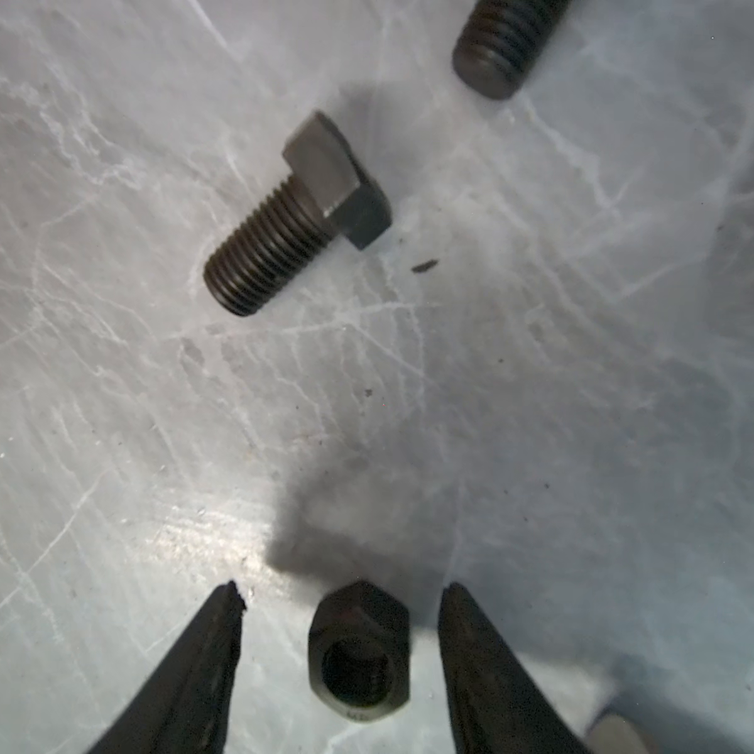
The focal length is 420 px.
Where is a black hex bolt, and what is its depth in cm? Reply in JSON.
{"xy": [329, 200], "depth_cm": 7.7}
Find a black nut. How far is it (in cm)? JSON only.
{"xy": [359, 642], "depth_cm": 10.0}
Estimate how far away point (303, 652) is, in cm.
11.3
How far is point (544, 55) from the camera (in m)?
0.09
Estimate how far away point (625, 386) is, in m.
0.09
